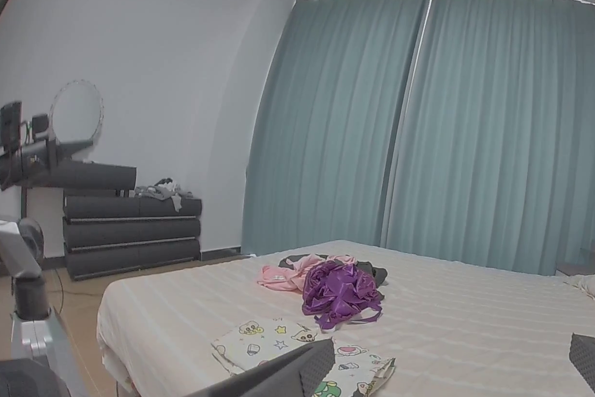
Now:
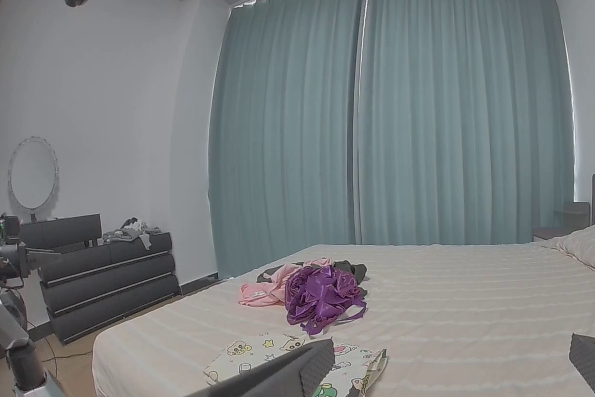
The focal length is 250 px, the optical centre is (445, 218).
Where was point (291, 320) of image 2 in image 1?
[306, 311]
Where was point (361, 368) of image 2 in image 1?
[368, 373]
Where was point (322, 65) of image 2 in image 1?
[376, 68]
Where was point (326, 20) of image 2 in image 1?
[386, 26]
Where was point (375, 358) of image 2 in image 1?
[383, 365]
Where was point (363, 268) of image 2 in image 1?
[383, 272]
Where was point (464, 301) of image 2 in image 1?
[478, 324]
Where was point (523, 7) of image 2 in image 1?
[578, 40]
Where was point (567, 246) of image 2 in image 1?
[589, 286]
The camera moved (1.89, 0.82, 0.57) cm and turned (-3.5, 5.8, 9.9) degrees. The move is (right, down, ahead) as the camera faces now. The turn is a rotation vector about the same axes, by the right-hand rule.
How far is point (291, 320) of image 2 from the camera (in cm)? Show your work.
Match in image 1: (306, 311)
Lens distortion: too large to triangulate
Estimated depth ~ 57.2 cm
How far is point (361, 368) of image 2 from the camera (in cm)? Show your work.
Match in image 1: (368, 373)
Lens distortion: too large to triangulate
Estimated depth ~ 37.0 cm
